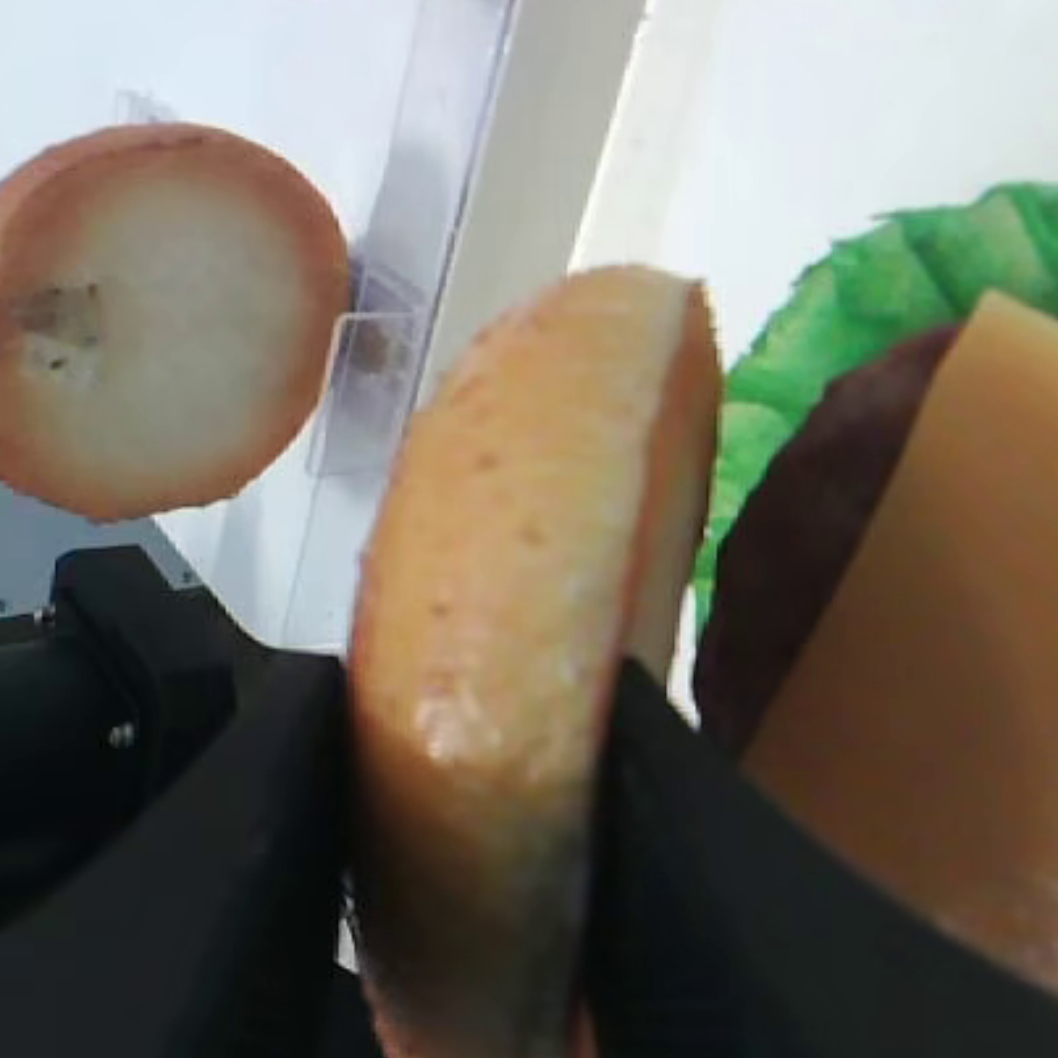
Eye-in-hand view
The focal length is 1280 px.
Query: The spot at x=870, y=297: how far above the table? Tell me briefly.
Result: Relative to the table, the height of the spot at x=870, y=297 is 1.0 inches.
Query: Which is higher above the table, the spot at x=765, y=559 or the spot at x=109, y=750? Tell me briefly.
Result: The one that's higher is the spot at x=765, y=559.
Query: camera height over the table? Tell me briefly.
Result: The lens's height over the table is 7.2 inches.
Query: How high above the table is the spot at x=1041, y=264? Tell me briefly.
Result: Measured up from the table, the spot at x=1041, y=264 is at 1.0 inches.
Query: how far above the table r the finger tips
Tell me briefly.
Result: The fingertips are 4.3 inches off the table.
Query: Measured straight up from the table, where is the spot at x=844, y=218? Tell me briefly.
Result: Measured up from the table, the spot at x=844, y=218 is at 0.0 inches.
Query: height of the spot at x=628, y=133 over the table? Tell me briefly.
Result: Measured up from the table, the spot at x=628, y=133 is at 0.0 inches.
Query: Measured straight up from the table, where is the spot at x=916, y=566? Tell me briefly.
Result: The spot at x=916, y=566 is 2.1 inches above the table.
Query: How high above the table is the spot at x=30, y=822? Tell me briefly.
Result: The spot at x=30, y=822 is 1.6 inches above the table.
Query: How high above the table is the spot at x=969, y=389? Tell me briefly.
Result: Relative to the table, the height of the spot at x=969, y=389 is 2.1 inches.
